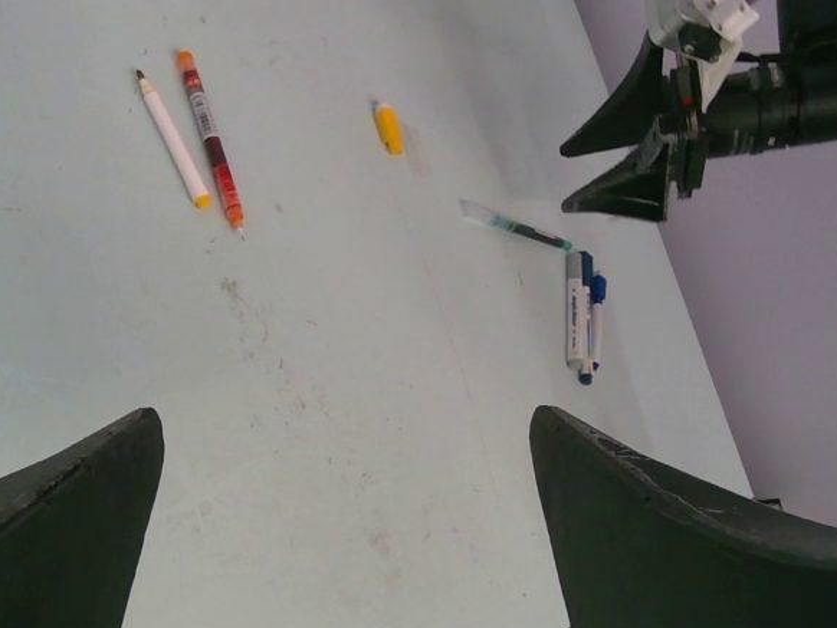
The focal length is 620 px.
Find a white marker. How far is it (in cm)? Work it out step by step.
Position in the image: (193, 180)
Edges: (138, 71), (206, 207)
Size in pixels = √((206 - 138)² + (207 - 71)²) = 152 px
Actual size ≈ 8.9 cm
Depth = focal length × actual size / size in pixels = 620 × 8.9 / 152 = 36.3 cm
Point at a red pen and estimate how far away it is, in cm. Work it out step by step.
Position in the image: (193, 85)
Edges: (183, 53), (242, 234)
Size in pixels = √((242 - 183)² + (234 - 53)²) = 190 px
Actual size ≈ 11.8 cm
Depth = focal length × actual size / size in pixels = 620 × 11.8 / 190 = 38.5 cm
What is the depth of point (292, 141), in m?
0.416
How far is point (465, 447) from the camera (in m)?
0.434
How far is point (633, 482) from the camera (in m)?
0.096
